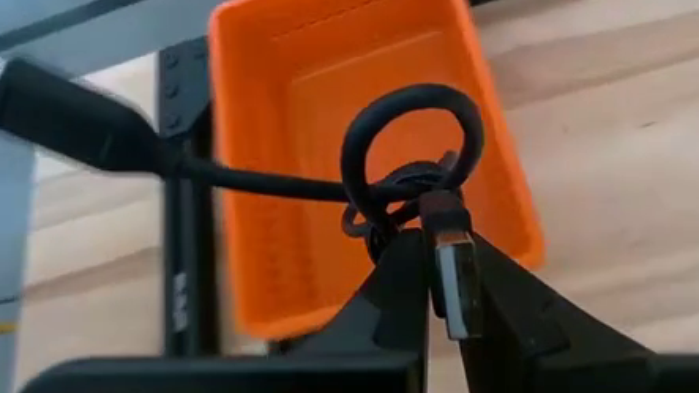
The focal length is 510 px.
**Question:** Need depth of the silver connector at (x=452, y=286) from the camera. Measure in centimeters.
**Answer:** Looks like 8.6 centimetres.

**Question:** Can you tell me whether the surface at (x=583, y=322) or the surface at (x=571, y=111) is closer to the camera?
**Answer:** It's the surface at (x=583, y=322).

**Question:** Taking 20 centimetres as the threshold, is the surface at (x=24, y=284) beyond it from the camera? (Y/N)
**Answer:** Y

**Question:** From where the camera sits, does the surface at (x=26, y=207) lie nearer than the surface at (x=196, y=292)? (Y/N)
**Answer:** N

**Question:** Compute the depth of the surface at (x=647, y=93) in camera coordinates. Measure in centimeters.
**Answer:** Estimated at 23.3 centimetres.

**Question:** Work out how far the surface at (x=655, y=341) is from the camera's viewpoint. Measure in centimeters.
**Answer:** About 20.6 centimetres.

**Question:** Report the point-to-point distance between the surface at (x=647, y=93) and the silver connector at (x=452, y=286). Measure in centimeters.
**Answer:** ~20.5 centimetres

**Question:** If I drew a straight line from the surface at (x=24, y=284) to the surface at (x=196, y=292), how long would it be? Measure in centimeters.
**Answer:** Somewhere around 13.6 centimetres.

